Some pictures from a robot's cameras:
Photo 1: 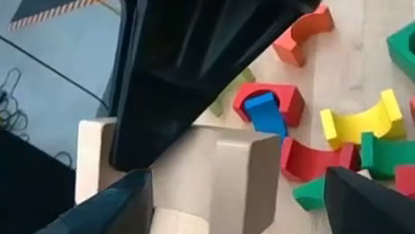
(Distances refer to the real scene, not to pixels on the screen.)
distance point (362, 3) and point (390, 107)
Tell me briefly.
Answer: Around 155 millimeters.
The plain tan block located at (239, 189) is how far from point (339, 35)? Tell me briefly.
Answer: About 339 millimeters.
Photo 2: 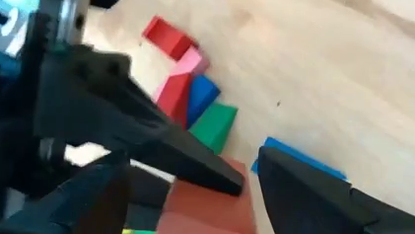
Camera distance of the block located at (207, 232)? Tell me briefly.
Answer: 96 millimeters.
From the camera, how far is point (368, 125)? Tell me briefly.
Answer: Roughly 240 millimeters from the viewpoint.
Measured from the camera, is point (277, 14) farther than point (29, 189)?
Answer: yes
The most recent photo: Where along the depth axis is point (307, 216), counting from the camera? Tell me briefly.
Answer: Looks like 81 millimeters.
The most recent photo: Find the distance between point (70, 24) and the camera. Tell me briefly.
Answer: Around 117 millimeters.
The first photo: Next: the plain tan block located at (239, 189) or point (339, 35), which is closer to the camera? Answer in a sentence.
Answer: Pretty sure it's the plain tan block located at (239, 189).
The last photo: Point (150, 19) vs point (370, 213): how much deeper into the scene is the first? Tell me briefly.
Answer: Estimated 347 millimeters.
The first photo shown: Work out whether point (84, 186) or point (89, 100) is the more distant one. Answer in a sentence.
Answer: Point (89, 100) sits farther back.
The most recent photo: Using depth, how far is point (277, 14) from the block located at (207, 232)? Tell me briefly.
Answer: roughly 258 millimeters
